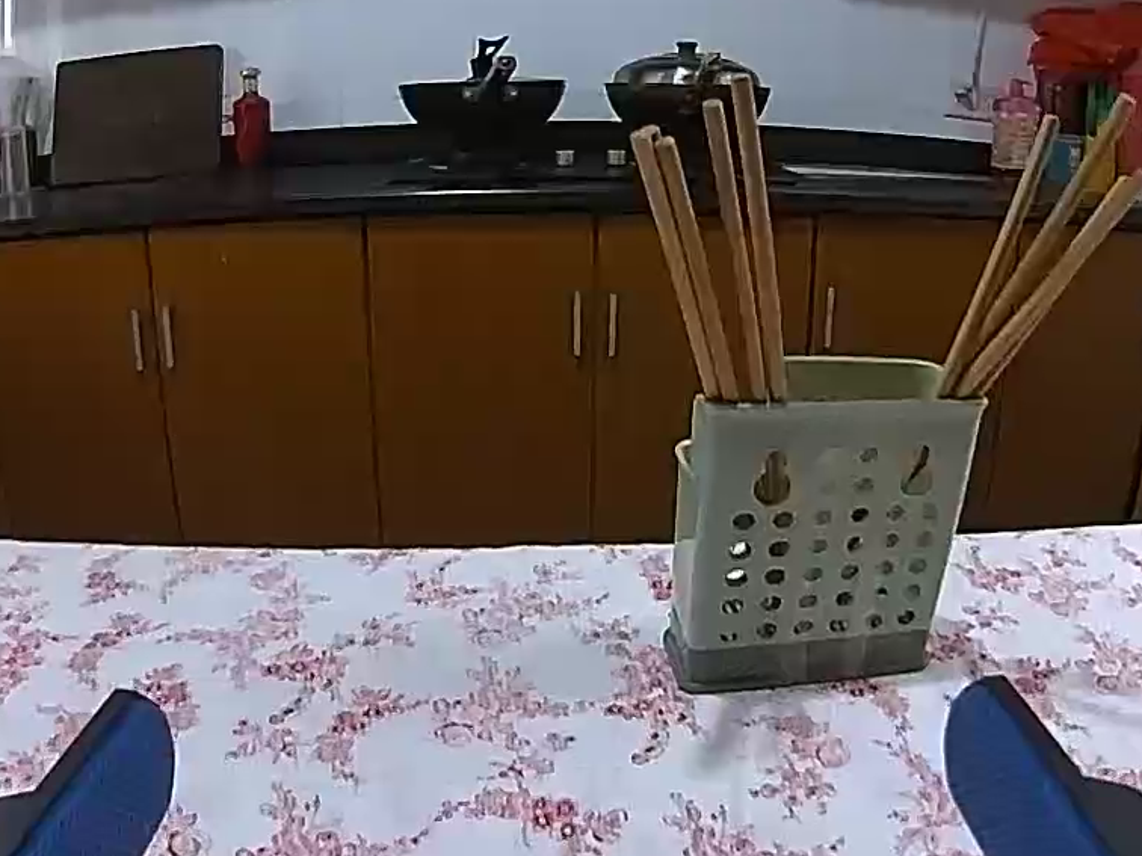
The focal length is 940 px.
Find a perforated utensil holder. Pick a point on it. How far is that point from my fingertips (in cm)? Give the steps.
Where the fingertips would meet: at (558, 669), depth: about 13.1 cm
Perforated utensil holder: at (819, 511), depth: about 39.4 cm
Ahead = object depth - fingertip depth = 39.4 - 13.1 = 26.3 cm
Right of the fingertips: about 11.3 cm
Down from the fingertips: about 0.2 cm
Total distance = sqrt(ahead^2 + right^2 + down^2) = sqrt(26.3^2 + 11.3^2 + 0.2^2) = 28.6 cm
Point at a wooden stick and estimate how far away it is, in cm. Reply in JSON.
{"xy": [1020, 326], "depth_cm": 35.7}
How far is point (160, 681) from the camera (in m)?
0.412
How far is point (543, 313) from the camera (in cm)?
154.8
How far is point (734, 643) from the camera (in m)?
0.417
